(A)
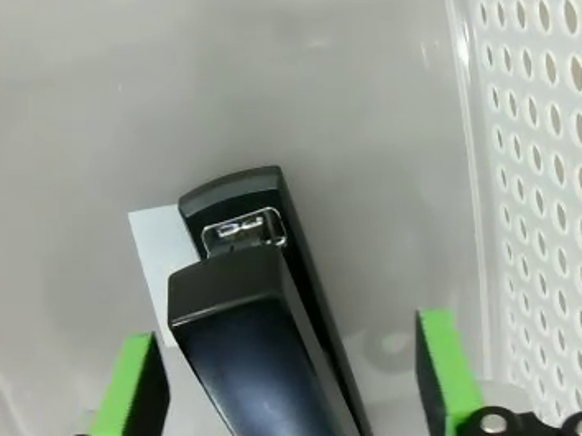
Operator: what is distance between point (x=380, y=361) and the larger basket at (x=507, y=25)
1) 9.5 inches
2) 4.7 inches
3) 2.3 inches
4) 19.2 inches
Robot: 2
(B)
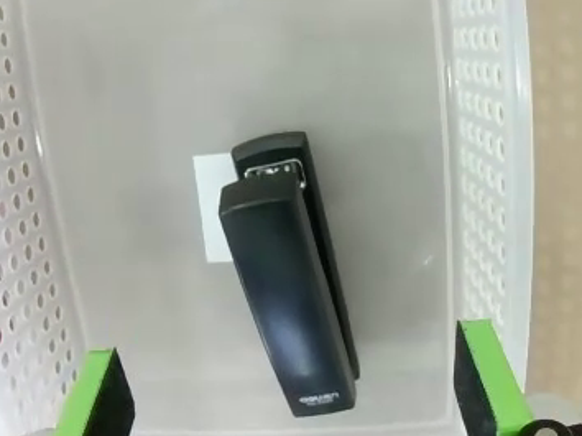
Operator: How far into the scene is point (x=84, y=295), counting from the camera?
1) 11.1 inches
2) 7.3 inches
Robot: 1
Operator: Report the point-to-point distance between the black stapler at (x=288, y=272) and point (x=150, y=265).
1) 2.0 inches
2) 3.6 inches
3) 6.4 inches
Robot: 2
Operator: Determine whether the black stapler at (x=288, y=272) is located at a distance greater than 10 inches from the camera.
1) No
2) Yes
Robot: 1
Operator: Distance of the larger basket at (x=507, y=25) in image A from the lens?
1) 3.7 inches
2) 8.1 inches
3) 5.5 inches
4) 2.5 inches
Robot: 3
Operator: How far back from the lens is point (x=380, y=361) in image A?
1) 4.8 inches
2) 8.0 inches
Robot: 2
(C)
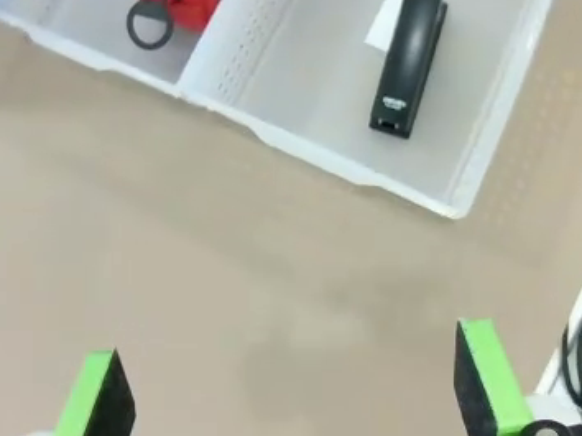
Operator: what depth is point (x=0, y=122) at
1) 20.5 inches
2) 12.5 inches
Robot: 1
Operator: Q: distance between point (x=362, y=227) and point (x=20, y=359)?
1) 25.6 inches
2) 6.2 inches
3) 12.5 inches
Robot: 3
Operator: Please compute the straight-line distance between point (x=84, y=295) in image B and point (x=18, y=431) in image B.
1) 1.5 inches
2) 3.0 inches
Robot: 2
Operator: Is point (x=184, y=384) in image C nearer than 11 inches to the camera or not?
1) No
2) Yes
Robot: 1
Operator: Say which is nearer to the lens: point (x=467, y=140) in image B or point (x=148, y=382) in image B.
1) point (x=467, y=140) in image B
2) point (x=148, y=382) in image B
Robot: 1
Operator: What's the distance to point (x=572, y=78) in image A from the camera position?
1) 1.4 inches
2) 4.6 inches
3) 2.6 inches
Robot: 2
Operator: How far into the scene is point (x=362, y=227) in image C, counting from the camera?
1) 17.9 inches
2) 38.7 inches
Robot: 1
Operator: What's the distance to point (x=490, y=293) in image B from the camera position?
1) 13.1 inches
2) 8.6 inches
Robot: 2
